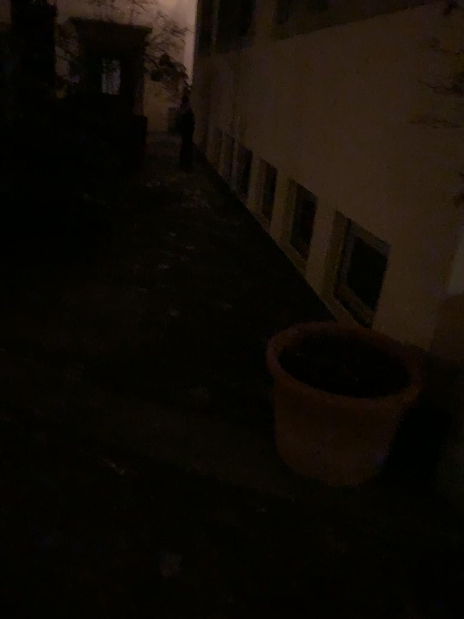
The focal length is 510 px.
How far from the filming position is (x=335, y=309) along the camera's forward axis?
328 cm

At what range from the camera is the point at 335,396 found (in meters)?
1.75

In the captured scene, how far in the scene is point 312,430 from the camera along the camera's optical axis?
1.81 m

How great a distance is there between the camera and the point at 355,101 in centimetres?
290

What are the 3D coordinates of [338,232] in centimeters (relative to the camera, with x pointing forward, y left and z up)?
(335, -70, 46)

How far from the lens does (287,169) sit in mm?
4070

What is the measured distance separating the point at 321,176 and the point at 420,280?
143 centimetres

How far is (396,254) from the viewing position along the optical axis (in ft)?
7.88

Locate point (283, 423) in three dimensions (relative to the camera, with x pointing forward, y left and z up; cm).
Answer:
(195, -20, -46)

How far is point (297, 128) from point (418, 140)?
6.06 ft

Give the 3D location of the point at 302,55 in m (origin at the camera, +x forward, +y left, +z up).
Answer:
(4.02, -0.56, 1.94)

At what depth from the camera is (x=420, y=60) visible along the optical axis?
220 centimetres

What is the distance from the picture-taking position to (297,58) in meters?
4.12

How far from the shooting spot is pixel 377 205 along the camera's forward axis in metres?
2.63
